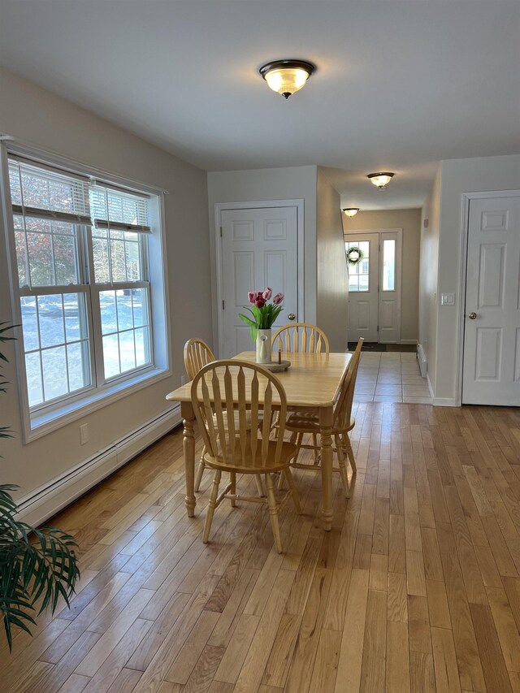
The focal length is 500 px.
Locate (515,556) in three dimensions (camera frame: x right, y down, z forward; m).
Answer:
(1.21, 1.00, 2.38)

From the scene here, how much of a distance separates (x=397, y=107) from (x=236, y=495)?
100 inches

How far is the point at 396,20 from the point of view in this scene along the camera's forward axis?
2.05m

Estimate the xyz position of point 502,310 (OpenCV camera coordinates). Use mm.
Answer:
(2295, -338, 4766)

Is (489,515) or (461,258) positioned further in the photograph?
(461,258)

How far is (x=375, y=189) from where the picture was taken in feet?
20.7

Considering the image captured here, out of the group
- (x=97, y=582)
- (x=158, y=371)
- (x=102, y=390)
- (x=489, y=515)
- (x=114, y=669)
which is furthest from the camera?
(x=158, y=371)

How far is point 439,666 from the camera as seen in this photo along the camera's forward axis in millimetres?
1731

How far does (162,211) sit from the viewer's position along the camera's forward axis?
4152 millimetres

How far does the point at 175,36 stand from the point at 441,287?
352 cm

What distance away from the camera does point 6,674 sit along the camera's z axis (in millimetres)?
1718

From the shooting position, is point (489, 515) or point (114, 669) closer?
point (114, 669)

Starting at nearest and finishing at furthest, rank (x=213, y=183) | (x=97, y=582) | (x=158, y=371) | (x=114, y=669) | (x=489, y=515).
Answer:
1. (x=114, y=669)
2. (x=97, y=582)
3. (x=489, y=515)
4. (x=158, y=371)
5. (x=213, y=183)

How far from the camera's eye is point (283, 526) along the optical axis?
2.70 m

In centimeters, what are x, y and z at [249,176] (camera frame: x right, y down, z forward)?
(-10, -171, 506)

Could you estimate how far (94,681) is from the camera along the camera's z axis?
1.68m

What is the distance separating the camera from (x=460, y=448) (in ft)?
12.5

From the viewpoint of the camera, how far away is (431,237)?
5734mm

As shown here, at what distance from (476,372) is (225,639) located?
12.7 ft

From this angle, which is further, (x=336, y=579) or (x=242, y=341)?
(x=242, y=341)

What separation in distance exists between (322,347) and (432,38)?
11.5 feet

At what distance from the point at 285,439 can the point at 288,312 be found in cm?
154

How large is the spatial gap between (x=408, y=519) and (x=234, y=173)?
12.3 feet
